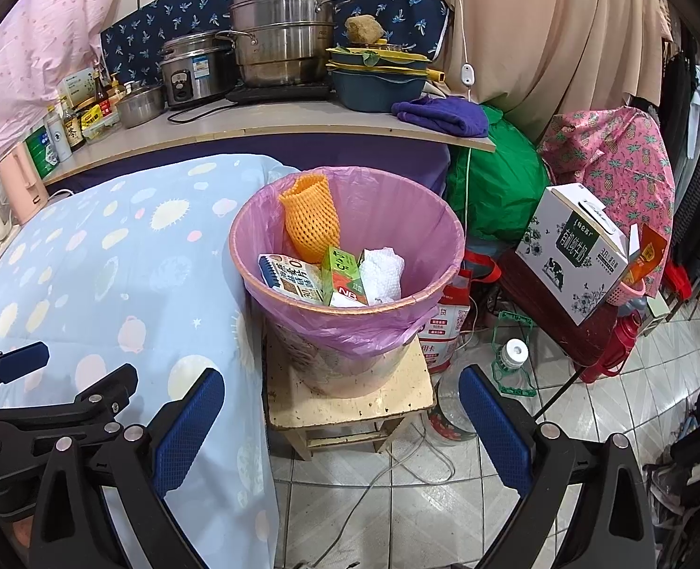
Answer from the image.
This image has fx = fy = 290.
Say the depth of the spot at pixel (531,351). 41.3in.
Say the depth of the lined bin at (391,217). 15.5in.
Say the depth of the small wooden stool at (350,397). 16.7in.
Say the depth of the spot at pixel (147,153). 19.7in.
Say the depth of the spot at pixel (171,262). 11.2in.
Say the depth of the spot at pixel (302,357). 12.6in.
